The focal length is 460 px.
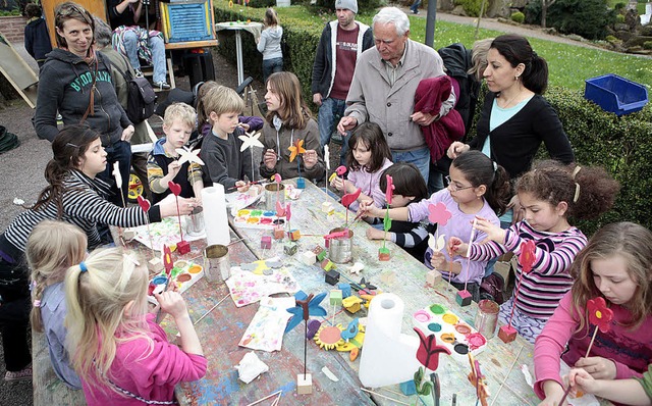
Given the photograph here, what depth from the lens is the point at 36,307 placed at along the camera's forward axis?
2.00m

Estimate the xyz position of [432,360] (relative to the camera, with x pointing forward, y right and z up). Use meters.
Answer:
(1.42, 0.32, -0.48)

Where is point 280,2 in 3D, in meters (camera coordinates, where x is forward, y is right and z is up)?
(16.66, -1.63, 7.18)

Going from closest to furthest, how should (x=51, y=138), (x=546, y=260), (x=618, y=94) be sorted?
1. (x=546, y=260)
2. (x=51, y=138)
3. (x=618, y=94)

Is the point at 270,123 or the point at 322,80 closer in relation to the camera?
the point at 270,123

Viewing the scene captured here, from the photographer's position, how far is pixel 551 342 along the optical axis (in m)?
1.73

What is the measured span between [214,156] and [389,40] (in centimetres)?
148

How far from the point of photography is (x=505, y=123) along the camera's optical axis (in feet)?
9.52

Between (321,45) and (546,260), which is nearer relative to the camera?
(546,260)

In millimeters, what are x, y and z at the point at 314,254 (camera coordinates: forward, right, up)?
(2389, -60, -265)

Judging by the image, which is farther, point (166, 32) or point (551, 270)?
point (166, 32)

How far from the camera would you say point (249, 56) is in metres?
10.2

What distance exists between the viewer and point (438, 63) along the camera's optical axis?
339cm

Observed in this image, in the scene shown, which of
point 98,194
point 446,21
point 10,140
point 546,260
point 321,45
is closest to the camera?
point 546,260

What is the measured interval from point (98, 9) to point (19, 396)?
5558mm

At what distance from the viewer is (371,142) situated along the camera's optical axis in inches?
124

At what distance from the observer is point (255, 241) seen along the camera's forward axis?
2.61 m

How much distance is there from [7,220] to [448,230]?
172 inches

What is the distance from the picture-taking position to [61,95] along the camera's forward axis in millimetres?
3285

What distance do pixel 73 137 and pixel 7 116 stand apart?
6.44 m

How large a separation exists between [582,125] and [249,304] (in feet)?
10.2

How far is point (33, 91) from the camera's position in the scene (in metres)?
8.21

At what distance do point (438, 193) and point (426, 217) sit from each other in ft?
0.56
